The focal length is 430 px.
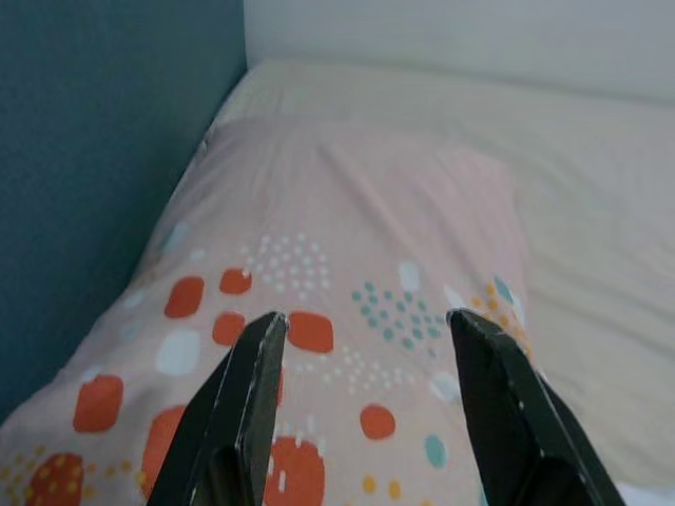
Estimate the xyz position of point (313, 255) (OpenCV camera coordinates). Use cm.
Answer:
(-1.9, 0.3, 30.0)

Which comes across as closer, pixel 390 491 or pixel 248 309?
pixel 390 491

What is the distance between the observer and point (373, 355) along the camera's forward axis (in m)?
0.252

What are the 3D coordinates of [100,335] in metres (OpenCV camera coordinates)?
(-0.143, 0.050, 0.256)

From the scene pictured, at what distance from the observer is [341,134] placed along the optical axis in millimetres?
423

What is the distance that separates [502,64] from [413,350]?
0.740 m

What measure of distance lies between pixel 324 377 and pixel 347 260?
0.300 feet

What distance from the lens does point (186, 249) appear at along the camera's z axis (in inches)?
11.94

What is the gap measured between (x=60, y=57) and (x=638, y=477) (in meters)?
0.542

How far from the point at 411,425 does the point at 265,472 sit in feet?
0.531

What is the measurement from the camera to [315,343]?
0.820 ft

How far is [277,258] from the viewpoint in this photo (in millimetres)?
293

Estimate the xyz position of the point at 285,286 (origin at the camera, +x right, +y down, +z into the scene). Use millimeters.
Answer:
(-36, 22, 277)

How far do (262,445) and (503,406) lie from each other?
0.153 feet

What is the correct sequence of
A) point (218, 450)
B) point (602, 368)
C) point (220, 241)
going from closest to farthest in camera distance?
point (218, 450) < point (220, 241) < point (602, 368)

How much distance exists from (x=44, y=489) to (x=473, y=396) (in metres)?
0.208

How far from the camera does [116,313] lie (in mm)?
269

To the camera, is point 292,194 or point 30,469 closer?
point 30,469

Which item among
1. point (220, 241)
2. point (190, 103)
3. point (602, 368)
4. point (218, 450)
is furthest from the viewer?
point (190, 103)

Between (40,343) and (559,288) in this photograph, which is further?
(559,288)

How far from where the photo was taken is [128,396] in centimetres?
22.2

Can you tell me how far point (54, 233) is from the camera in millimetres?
328

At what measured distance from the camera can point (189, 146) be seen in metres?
0.552
